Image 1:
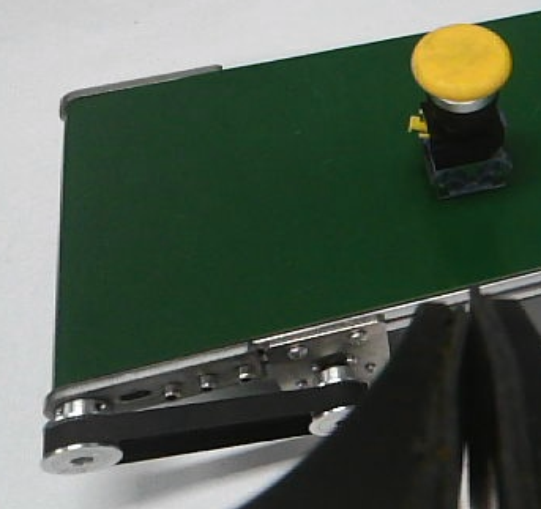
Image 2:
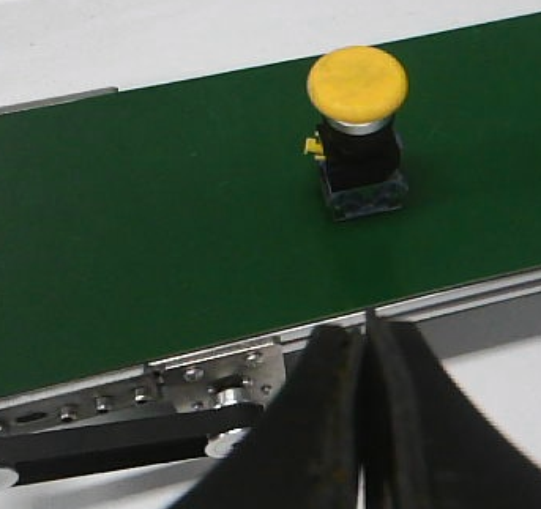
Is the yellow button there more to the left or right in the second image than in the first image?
left

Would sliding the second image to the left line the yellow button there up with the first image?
no

